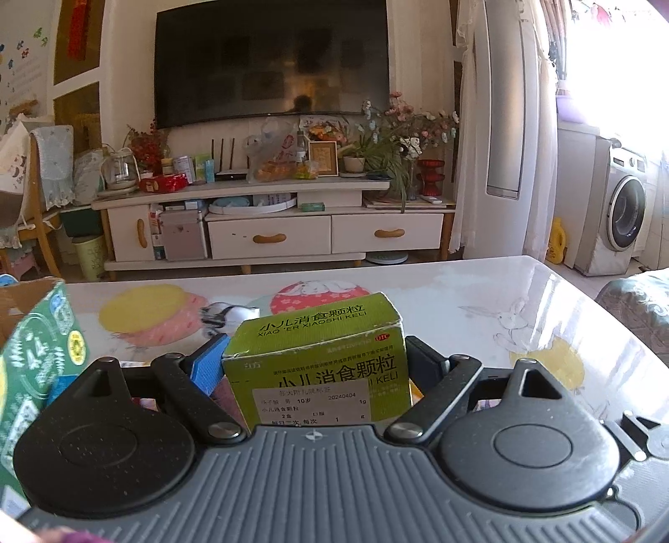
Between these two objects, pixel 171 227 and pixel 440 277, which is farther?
pixel 171 227

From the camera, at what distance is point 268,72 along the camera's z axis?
3.996ft

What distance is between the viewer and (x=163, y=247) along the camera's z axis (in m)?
1.276

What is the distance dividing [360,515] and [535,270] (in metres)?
0.576

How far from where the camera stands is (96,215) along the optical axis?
4.077ft

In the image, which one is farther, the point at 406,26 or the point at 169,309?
the point at 406,26

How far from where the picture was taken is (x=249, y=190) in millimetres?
1214

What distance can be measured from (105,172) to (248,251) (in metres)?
0.884

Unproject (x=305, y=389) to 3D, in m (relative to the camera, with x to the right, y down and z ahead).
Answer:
(-0.005, 0.050, 0.117)

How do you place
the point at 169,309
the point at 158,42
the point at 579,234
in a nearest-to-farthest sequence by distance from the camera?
1. the point at 169,309
2. the point at 158,42
3. the point at 579,234

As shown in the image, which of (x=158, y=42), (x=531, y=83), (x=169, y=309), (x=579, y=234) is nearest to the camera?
(x=169, y=309)

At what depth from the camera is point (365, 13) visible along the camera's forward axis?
1096mm

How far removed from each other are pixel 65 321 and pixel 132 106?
1.532 meters

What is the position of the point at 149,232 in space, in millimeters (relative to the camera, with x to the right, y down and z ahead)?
(-759, -150, 1249)

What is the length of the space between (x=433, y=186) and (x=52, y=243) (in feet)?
6.987

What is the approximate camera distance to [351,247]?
1302 mm

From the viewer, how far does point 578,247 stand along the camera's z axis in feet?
4.352

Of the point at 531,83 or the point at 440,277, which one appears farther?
the point at 531,83

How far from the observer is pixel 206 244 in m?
1.295

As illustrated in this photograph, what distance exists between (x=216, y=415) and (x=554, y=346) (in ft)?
1.233

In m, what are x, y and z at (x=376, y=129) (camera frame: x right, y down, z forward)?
(0.274, -0.625, 1.298)

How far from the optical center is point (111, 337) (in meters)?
0.311

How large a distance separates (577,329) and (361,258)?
3.417 ft
